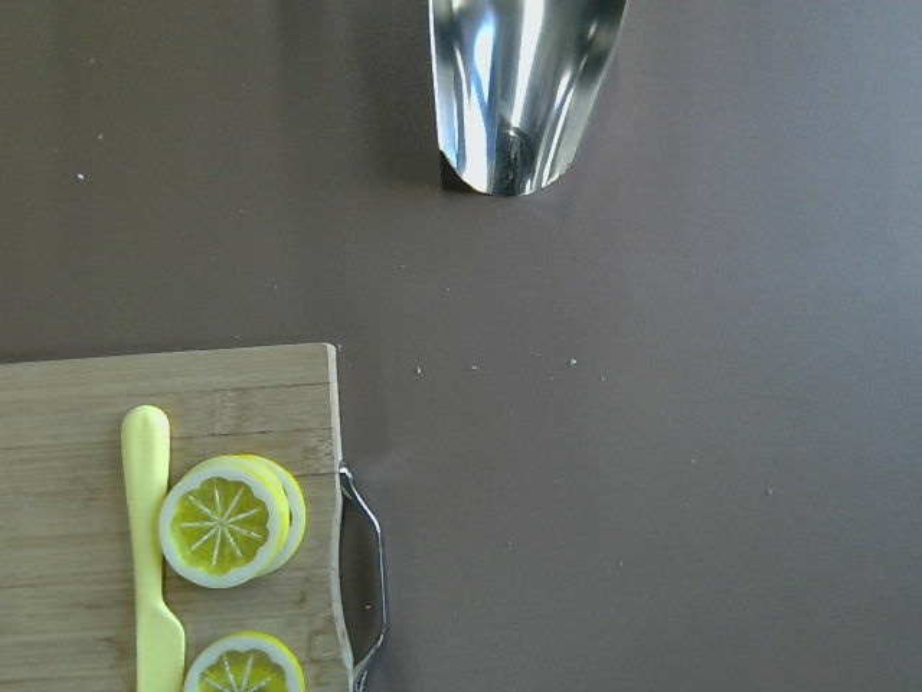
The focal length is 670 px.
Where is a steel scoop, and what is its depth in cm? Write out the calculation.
Position in the image: (525, 87)
Endpoints: (434, 98), (597, 98)
Apparent span = 597 − 434 = 163 px
Physical span ≈ 8.3 cm
Depth = focal length × physical span ÷ apparent span = 670 × 8.3 ÷ 163 = 34.1 cm
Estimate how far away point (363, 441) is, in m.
0.347
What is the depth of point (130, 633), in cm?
32.2
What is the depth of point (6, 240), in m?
0.351
